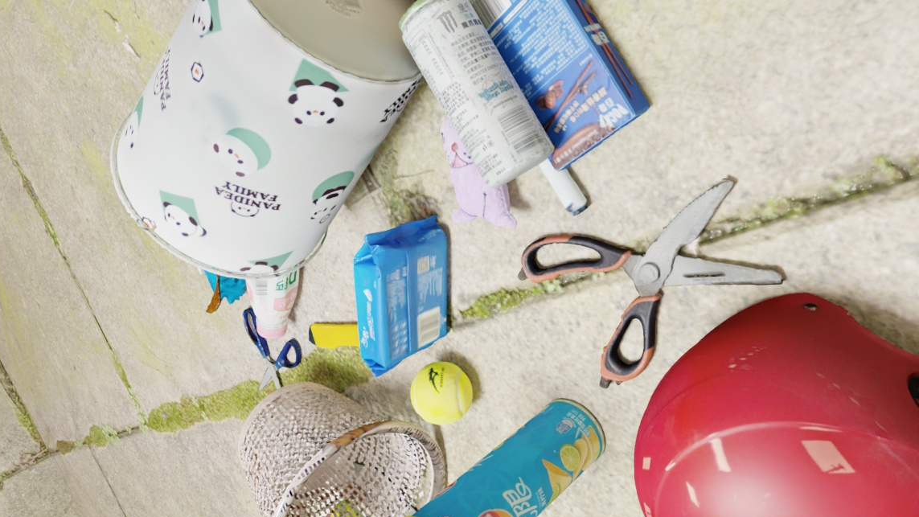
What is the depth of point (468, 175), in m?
0.622
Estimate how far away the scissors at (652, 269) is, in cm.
58.7
